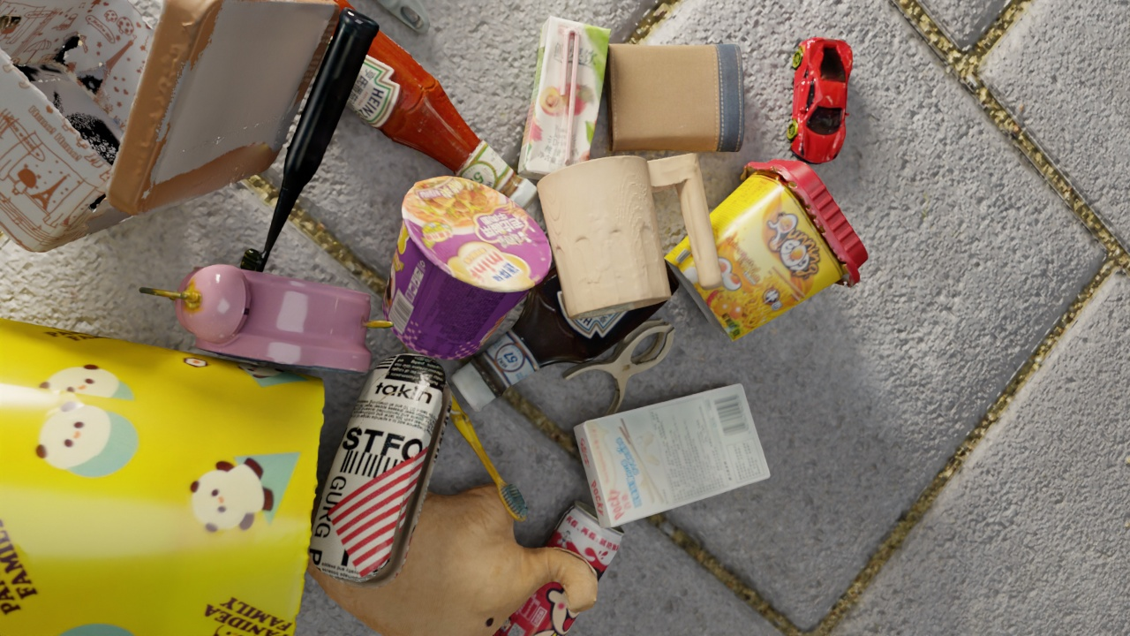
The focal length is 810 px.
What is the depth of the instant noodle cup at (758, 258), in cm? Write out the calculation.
Edges: (687, 292), (833, 197)
True span ≈ 14.1 cm
Span in pixels = √((833 − 687)² + (292 − 197)²) = 174 px
Depth = focal length × true span / span in pixels = 810 × 14.1 / 174 = 65.6 cm
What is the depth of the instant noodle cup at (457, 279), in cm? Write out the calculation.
Edges: (457, 176), (457, 360)
True span ≈ 13.4 cm
Span in pixels = 360 − 176 = 184 px
Depth = focal length × true span / span in pixels = 810 × 13.4 / 184 = 59.0 cm
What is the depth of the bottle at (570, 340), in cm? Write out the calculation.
Edges: (453, 386), (663, 302)
True span ≈ 18.3 cm
Span in pixels = √((663 − 453)² + (386 − 302)²) = 226 px
Depth = focal length × true span / span in pixels = 810 × 18.3 / 226 = 65.6 cm
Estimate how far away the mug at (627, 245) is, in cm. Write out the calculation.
Edges: (550, 247), (709, 214)
True span ≈ 12.0 cm
Span in pixels = √((709 − 550)² + (247 − 214)²) = 162 px
Depth = focal length × true span / span in pixels = 810 × 12.0 / 162 = 60.0 cm
